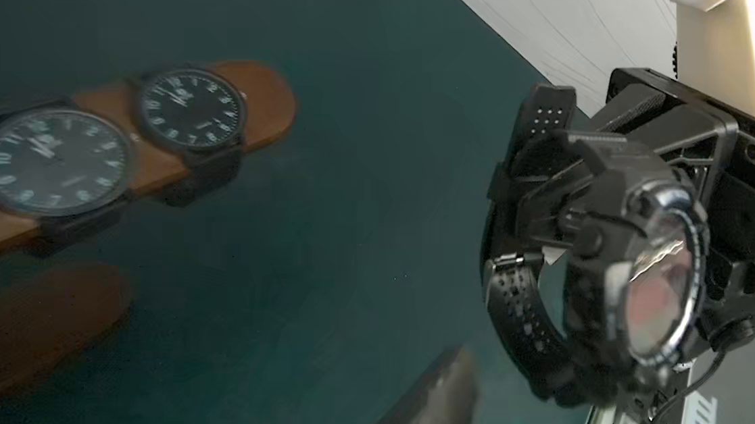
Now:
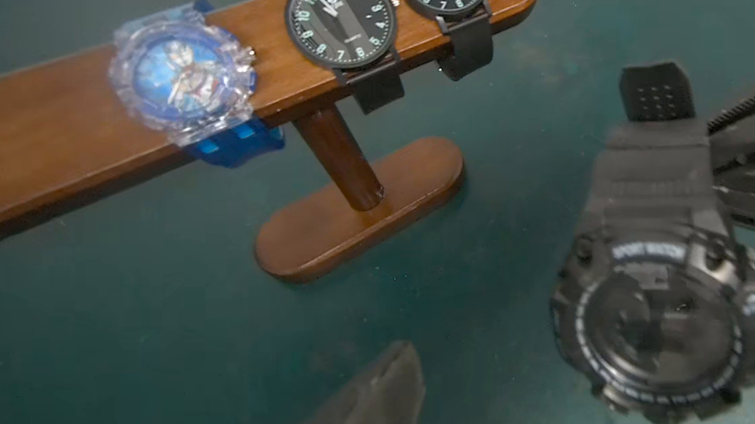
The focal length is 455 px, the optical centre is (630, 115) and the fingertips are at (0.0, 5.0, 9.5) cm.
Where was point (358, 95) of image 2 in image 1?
[55, 240]
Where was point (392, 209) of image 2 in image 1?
[14, 367]
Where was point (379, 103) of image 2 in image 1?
[71, 243]
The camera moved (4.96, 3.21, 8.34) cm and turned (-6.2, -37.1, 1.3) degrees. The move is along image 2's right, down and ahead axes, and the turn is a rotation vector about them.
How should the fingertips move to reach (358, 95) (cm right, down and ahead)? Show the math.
Match in image 1: (55, 240)
Lens distortion: small
With the camera's turn undone = (55, 240) rotated by (6.2, 37.1, -1.3) degrees = (517, 158)
Parallax in x = 517 - 358 = 159 px
Pixels from centre = 517 - 630 = -113 px
Depth = (focal length × move right - pixels from centre × move ahead) / parallax = (455 × 4.96 - (-113) × 8.34) / 159 = (2256.8 - (-942.42)) / 159 = 3199.22 / 159 = 20.1 cm
Right of the camera = (x - centre x) × depth / focal length = (358 - 630) × 20.1 / 455 = -12.0 cm
Down from the camera = (y - centre y) × depth / focal length = (95 - 115) × 20.1 / 455 = -0.9 cm
From the fingertips = (right, down, depth) - fingertips = (-12.0, -0.9, 20.1) - (0.0, 5.0, 9.5) = (-12.0, -5.9, 10.6) cm
Would closing now pinch that exact spot? no
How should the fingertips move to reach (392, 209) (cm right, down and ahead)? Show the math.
Match in image 1: (14, 367)
Lens distortion: small
With the camera's turn undone = (14, 367) rotated by (6.2, 37.1, -1.3) degrees = (507, 232)
Parallax in x = 507 - 392 = 115 px
Pixels from centre = 507 - 630 = -123 px
Depth = (focal length × move right - pixels from centre × move ahead) / parallax = (455 × 4.96 - (-123) × 8.34) / 115 = (2256.8 - (-1025.82)) / 115 = 3282.62 / 115 = 28.5 cm
Right of the camera ≈ -14.8 cm
Down from the camera ≈ 5.6 cm
From the fingertips = (right, down, depth) - fingertips = (-14.8, 5.6, 28.5) - (0.0, 5.0, 9.5) = (-14.8, 0.6, 19.0) cm
Would closing now pinch that exact spot? no
